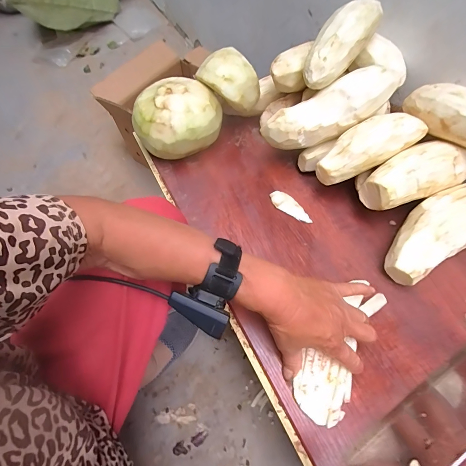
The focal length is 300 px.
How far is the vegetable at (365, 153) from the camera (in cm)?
41.4
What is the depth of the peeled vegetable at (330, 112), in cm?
43.0
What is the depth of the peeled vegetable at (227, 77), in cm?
48.3
